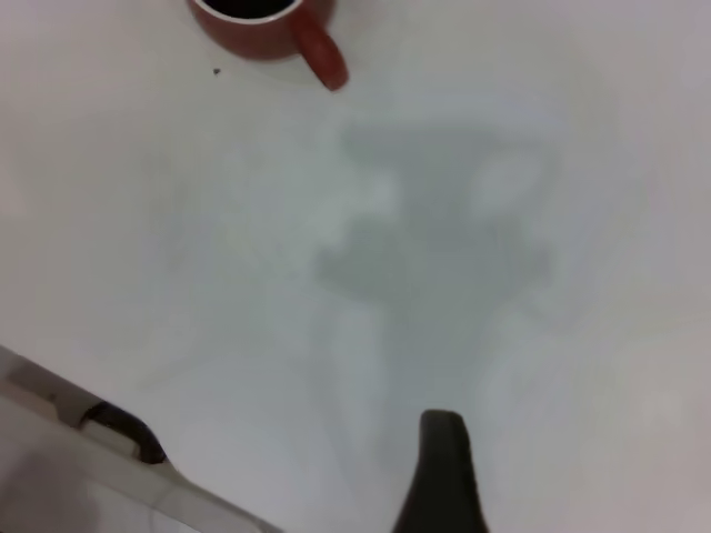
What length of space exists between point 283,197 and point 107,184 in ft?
0.407

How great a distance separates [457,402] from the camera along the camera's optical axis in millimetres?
502

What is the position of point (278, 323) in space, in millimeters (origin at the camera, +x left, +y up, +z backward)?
(52, -38, -493)

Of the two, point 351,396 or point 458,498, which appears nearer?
point 458,498

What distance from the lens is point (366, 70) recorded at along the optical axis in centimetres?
47.0

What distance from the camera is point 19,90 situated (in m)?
0.470

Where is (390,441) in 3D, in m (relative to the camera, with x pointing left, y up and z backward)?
(-0.031, -0.127, -0.506)

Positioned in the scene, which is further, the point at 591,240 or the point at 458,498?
the point at 591,240

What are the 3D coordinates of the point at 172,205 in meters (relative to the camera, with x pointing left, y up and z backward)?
(0.125, 0.047, -0.481)

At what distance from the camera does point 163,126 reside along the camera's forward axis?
18.66 inches

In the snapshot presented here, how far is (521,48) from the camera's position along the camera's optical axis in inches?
18.46

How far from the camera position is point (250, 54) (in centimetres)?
45.0

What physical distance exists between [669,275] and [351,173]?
24.1cm

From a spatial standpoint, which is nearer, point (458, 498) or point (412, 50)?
point (458, 498)

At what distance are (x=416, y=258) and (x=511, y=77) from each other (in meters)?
0.142

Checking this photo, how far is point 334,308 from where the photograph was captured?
19.38 inches

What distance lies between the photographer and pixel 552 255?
0.489 metres

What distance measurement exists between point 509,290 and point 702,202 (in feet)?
0.488

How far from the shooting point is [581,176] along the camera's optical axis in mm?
481

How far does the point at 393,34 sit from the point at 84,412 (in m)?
0.348

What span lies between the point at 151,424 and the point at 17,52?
278 millimetres
